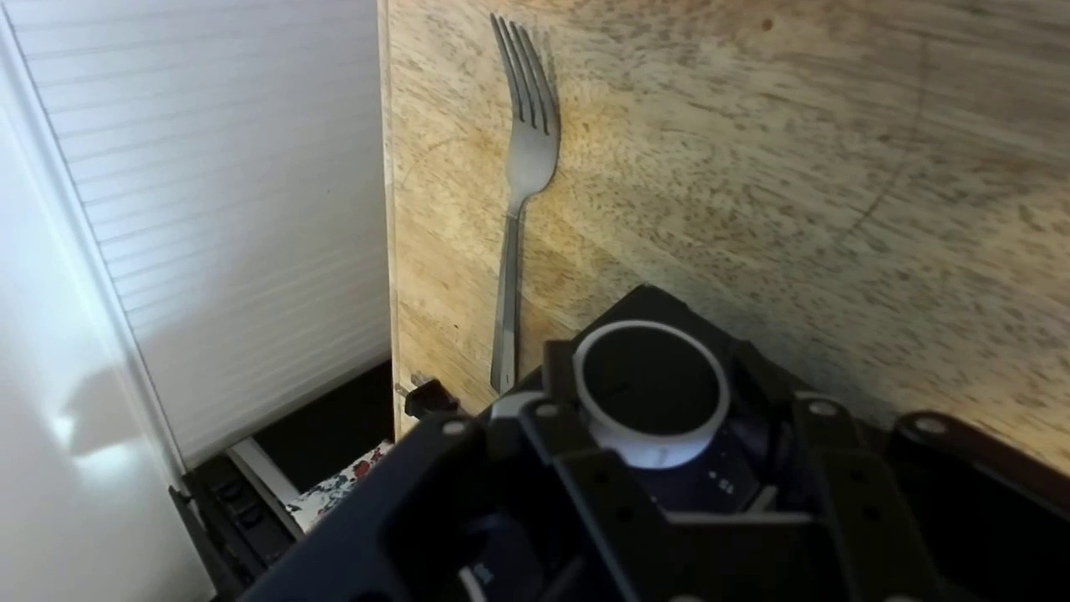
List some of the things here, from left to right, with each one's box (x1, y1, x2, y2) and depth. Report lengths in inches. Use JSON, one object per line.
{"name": "black plastic part", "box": [183, 474, 267, 579], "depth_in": 65.3}
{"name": "black plastic part", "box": [185, 456, 294, 573], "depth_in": 68.1}
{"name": "silver metal fork", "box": [491, 14, 560, 393], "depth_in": 10.0}

